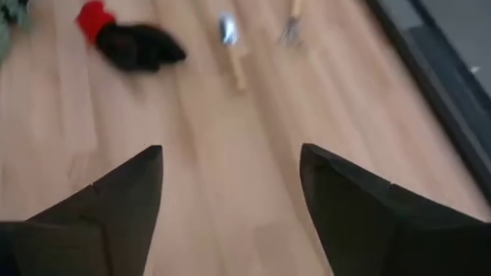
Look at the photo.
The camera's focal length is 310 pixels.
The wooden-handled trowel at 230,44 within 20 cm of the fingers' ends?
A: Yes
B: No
B
